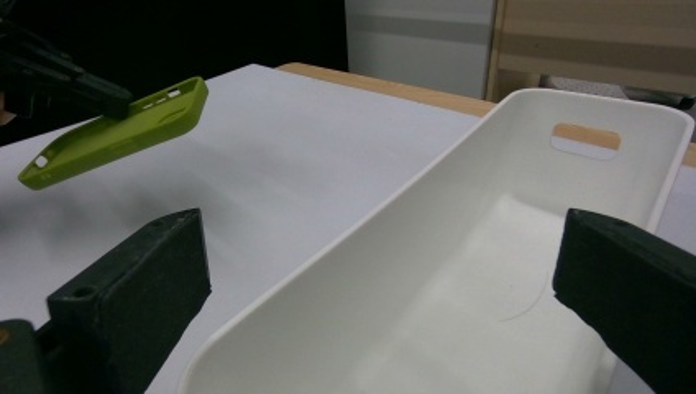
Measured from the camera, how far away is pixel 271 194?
345mm

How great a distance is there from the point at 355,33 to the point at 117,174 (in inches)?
62.01

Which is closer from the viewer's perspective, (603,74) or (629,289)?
(629,289)

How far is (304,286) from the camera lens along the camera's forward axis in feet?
0.450

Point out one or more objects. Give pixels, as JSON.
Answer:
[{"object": "case", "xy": [115, 130]}]

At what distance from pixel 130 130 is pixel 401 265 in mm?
238

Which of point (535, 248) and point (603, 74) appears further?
point (603, 74)

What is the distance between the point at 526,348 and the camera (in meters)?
0.194

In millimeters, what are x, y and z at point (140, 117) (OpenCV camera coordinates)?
(-175, -67, 300)

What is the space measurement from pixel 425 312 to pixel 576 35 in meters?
1.378

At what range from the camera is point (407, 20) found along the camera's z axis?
153.4 centimetres

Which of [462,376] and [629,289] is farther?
[462,376]

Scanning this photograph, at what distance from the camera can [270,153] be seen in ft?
1.355

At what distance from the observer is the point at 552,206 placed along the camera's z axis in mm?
277

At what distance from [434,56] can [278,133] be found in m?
1.293

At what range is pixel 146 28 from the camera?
0.858 metres

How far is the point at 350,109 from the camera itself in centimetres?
49.2

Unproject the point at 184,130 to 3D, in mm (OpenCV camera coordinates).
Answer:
(-118, -48, 258)
